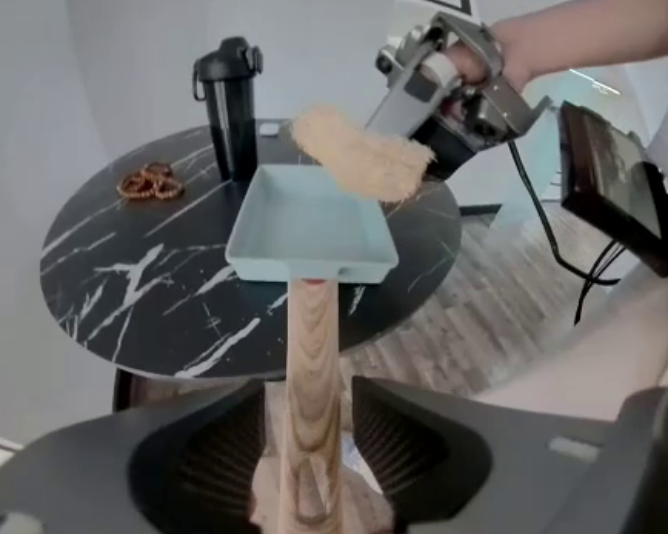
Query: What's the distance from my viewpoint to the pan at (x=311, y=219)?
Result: From where the picture was taken, the pan at (x=311, y=219) is about 30.0cm away.
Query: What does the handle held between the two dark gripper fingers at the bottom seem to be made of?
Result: Light brown wood
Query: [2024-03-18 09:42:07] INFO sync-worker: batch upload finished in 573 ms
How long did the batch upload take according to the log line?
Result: The batch upload took 573 ms.
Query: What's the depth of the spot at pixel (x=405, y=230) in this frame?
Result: The spot at pixel (x=405, y=230) appears at a camera distance of 31.1cm.
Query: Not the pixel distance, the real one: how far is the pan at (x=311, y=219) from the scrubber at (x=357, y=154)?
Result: Straight-line distance, the pan at (x=311, y=219) to the scrubber at (x=357, y=154): 17.5cm.
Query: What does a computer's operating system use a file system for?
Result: It uses a file system to organize, store and find files on a storage device.
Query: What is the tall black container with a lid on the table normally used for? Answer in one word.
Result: Drinking
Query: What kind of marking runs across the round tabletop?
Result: White marble-like veins
